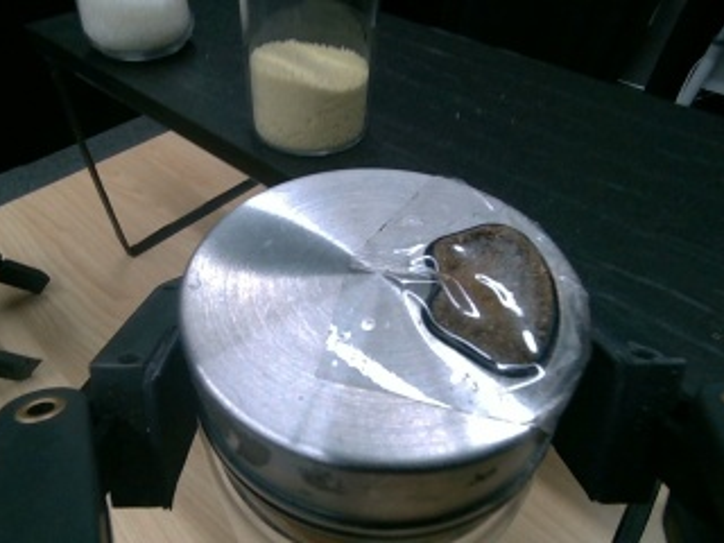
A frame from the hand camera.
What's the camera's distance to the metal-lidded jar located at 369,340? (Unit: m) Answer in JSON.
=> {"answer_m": 0.071}
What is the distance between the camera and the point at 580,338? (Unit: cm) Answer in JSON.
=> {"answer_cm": 7.2}
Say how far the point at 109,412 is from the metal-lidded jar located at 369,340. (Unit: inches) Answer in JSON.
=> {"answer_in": 1.5}
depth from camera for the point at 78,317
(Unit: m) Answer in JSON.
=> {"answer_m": 0.402}
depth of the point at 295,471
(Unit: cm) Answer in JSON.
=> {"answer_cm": 6.1}
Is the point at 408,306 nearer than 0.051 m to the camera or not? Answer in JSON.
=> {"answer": false}
